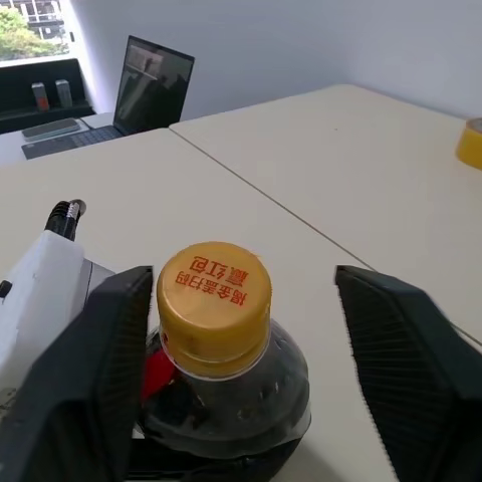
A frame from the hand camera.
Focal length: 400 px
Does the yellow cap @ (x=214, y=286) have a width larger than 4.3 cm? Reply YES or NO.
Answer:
NO
